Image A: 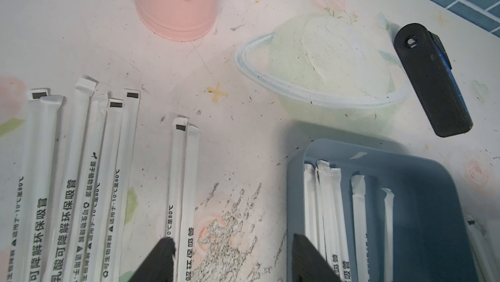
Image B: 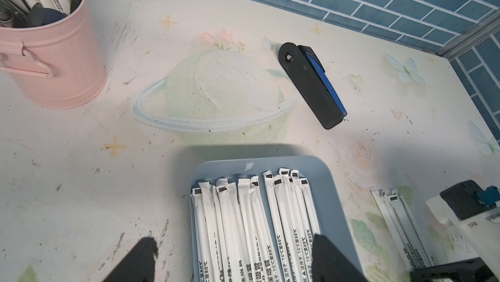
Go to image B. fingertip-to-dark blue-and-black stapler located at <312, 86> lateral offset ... Right 0.14 m.
